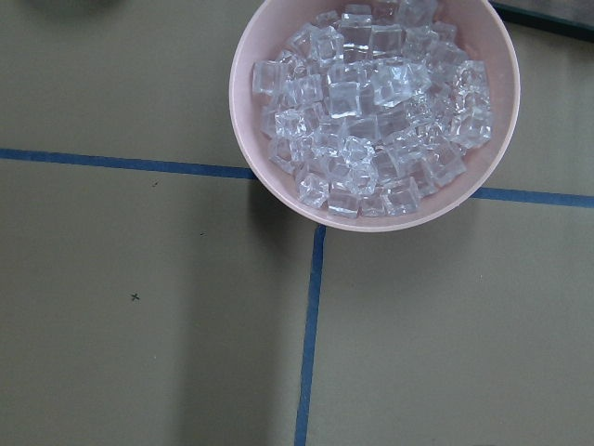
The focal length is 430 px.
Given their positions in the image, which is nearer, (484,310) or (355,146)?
(355,146)

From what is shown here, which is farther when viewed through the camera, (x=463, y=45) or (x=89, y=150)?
(x=89, y=150)

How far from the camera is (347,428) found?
1.252ft

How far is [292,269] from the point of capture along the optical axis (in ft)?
1.29

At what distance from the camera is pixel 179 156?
0.41 meters

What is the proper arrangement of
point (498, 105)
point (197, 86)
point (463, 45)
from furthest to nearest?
point (197, 86) > point (463, 45) > point (498, 105)

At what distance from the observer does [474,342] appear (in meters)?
0.38

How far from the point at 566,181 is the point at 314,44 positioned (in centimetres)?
25.3

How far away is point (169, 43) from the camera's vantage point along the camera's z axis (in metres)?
0.42

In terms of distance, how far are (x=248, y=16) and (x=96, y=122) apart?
179mm

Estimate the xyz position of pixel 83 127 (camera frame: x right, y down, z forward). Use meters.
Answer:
(-0.208, -0.091, 0.417)

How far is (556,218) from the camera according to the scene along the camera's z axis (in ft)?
1.25

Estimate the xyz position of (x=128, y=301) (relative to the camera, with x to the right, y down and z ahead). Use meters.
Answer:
(-0.159, 0.075, 0.403)

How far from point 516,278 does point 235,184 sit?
26.7 cm

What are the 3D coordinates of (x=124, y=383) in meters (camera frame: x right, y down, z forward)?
(-0.161, 0.150, 0.398)

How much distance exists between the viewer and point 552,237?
380 millimetres

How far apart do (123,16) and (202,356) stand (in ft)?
1.11

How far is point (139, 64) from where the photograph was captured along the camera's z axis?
0.42 m

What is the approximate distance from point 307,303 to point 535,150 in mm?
247

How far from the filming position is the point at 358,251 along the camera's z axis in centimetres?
39.2

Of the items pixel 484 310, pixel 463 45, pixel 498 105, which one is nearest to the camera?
pixel 498 105

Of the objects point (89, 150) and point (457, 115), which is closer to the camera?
point (457, 115)

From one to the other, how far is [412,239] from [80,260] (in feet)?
1.02
